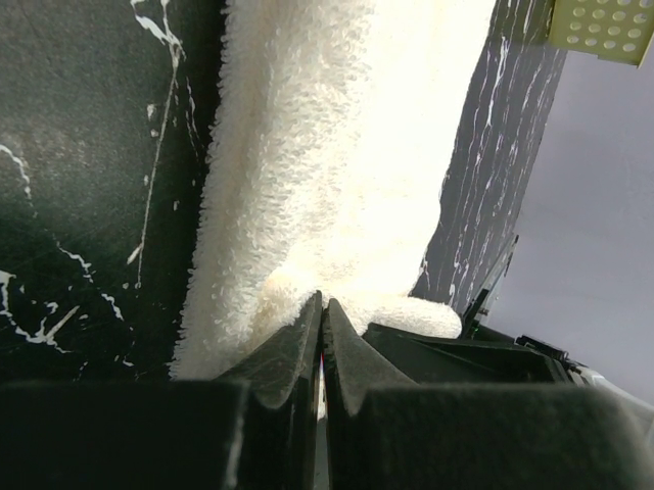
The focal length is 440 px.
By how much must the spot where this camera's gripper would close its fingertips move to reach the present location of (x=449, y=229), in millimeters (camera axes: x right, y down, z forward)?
(94, -32, 181)

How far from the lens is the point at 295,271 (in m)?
0.132

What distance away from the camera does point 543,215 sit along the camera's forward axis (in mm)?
762

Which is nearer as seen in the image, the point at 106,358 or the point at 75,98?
the point at 75,98

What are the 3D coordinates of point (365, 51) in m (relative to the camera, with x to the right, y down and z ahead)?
(0.009, -0.044, 0.101)

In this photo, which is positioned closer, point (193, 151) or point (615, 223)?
point (193, 151)

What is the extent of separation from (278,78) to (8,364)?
74mm

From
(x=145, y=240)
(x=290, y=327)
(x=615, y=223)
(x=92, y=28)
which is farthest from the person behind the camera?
(x=615, y=223)

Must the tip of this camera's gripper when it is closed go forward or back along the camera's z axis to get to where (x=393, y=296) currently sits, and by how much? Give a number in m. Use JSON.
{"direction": "forward", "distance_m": 0.047}

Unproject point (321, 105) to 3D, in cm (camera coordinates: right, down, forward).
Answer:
(-0.1, -3.2, 10.1)

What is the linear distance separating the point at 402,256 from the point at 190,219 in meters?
0.116

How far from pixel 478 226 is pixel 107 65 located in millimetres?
415

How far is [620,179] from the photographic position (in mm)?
677

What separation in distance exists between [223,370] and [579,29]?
0.450m

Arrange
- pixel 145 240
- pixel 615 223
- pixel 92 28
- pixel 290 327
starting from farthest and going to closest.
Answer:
pixel 615 223
pixel 290 327
pixel 145 240
pixel 92 28

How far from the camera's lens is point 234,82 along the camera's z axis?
93mm

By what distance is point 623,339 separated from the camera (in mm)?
780

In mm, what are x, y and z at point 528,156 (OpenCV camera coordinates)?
(285, -125, 623)

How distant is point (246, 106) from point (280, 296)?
0.168 ft

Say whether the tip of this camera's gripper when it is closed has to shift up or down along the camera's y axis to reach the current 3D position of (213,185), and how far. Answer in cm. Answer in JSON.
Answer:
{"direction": "up", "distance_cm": 3.4}

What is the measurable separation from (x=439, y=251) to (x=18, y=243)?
29.0 cm

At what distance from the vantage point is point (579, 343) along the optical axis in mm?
830

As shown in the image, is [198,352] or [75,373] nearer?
[75,373]

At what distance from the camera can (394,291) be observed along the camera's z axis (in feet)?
0.660

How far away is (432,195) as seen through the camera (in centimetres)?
21.0

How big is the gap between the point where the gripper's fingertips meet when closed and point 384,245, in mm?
46

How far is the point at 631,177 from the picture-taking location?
26.36 inches
